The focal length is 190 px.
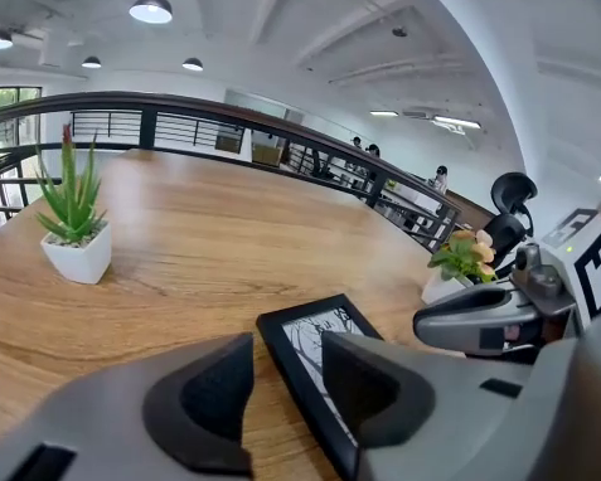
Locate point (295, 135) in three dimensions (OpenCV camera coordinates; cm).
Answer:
(-1.7, -47.7, 79.3)

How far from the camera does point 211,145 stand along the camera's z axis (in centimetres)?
477.3

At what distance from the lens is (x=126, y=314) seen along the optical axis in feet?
0.368

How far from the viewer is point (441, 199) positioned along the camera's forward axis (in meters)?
1.417

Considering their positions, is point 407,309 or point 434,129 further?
point 434,129

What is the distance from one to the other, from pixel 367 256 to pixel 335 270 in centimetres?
11.8

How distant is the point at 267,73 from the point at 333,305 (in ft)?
19.922

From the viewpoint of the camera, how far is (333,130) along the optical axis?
553.2 centimetres

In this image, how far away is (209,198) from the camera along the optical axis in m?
0.352

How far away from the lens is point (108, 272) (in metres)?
0.131

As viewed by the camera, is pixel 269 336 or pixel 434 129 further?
pixel 434 129

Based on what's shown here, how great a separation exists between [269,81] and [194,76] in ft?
6.638

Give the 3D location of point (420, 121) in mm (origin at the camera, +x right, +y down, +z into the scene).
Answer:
(3475, -3383, 4474)

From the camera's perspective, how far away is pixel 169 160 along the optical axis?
494 millimetres

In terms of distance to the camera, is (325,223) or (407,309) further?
(325,223)

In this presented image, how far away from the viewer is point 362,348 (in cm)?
6.9

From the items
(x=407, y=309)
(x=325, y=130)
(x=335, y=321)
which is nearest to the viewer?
(x=335, y=321)

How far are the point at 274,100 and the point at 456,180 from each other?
5.353 m

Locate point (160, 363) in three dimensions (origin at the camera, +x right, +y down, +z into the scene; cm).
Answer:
(-5.1, 4.6, 5.2)

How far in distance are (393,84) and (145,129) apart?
549.3 centimetres

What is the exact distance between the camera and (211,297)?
0.163m

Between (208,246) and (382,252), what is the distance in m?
0.358

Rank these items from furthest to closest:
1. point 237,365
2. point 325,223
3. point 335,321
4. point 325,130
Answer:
point 325,130
point 325,223
point 335,321
point 237,365
